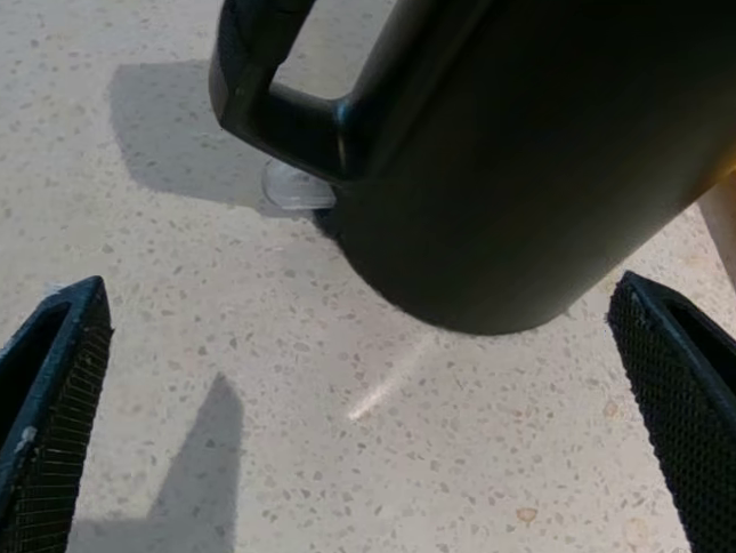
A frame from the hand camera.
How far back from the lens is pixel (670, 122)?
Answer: That's 20.3 centimetres.
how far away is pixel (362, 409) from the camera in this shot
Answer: Maybe 29.3 centimetres.
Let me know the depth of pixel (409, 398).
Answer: 30.1 centimetres from the camera.
